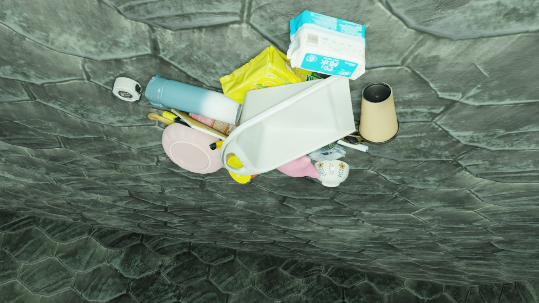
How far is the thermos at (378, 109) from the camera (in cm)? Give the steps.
Edge pixels: (378, 81), (378, 143)
Real size across the view ≈ 13.6 cm
Size in pixels = 143 - 81 = 62 px
Focal length ≈ 390 px
Depth = focal length × real size / size in pixels = 390 × 13.6 / 62 = 85.5 cm
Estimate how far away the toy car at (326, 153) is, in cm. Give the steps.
Edge pixels: (311, 159), (344, 148)
Real size across the view ≈ 10.2 cm
Size in pixels = √((344 - 311)² + (159 - 148)²) = 35 px
Depth = focal length × real size / size in pixels = 390 × 10.2 / 35 = 113.7 cm
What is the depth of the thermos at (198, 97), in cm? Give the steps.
Edge pixels: (145, 87), (239, 113)
Real size across the view ≈ 22.3 cm
Size in pixels = √((239 - 145)² + (113 - 87)²) = 98 px
Depth = focal length × real size / size in pixels = 390 × 22.3 / 98 = 88.7 cm
